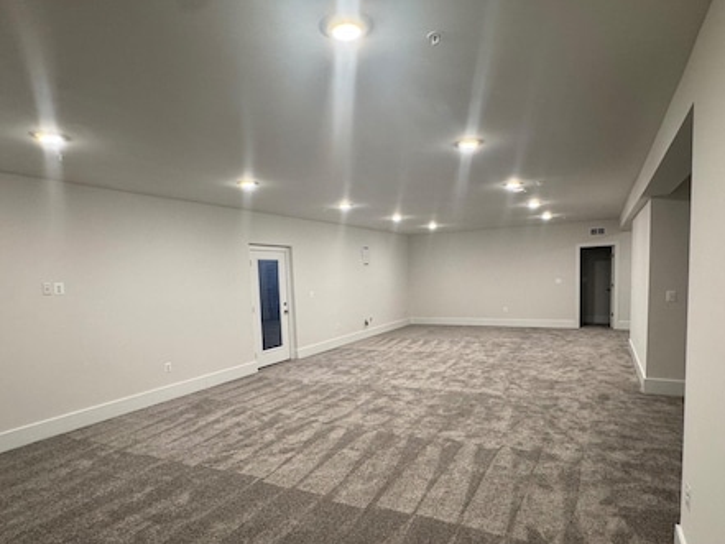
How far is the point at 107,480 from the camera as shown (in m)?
3.11

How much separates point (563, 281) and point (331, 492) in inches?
340

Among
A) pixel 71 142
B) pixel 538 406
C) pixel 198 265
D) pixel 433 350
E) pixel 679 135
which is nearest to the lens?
pixel 679 135

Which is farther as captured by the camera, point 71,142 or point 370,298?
point 370,298

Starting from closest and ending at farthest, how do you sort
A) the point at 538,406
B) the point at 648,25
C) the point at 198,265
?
the point at 648,25 < the point at 538,406 < the point at 198,265

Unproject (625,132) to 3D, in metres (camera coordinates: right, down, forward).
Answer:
(1.97, -1.03, 3.29)

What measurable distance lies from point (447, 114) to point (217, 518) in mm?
2953

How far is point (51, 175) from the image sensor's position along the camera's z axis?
417cm

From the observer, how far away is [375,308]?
10082 millimetres

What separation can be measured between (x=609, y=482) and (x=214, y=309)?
16.5ft

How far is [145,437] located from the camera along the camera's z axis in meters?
3.96

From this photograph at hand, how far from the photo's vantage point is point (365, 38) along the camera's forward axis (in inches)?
77.2

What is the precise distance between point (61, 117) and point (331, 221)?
18.5 feet

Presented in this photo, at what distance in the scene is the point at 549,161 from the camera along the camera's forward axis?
4.16 m

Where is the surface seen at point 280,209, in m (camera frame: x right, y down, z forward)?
(-1.26, -0.92, 6.66)

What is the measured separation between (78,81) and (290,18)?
1246 millimetres

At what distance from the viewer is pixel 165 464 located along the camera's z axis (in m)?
3.36

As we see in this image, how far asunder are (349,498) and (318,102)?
2504 mm

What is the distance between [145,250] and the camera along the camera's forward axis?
17.0 ft

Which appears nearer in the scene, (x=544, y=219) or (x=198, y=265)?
(x=198, y=265)

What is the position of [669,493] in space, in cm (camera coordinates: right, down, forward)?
(199, 144, 261)

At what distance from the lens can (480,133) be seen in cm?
327

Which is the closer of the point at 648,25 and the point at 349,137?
the point at 648,25
